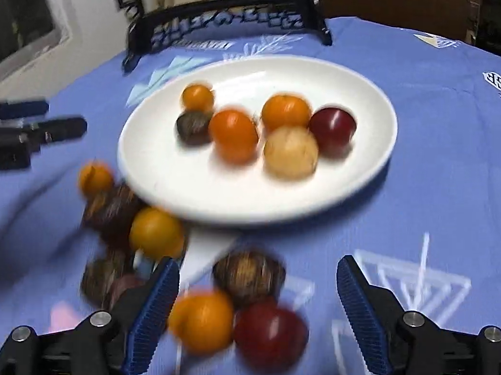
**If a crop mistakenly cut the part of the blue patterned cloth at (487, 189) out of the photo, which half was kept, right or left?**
left

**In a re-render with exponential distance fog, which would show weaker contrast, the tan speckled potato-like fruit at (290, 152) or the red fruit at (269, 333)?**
the tan speckled potato-like fruit

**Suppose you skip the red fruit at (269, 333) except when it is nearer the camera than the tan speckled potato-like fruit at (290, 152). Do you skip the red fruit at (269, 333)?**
no

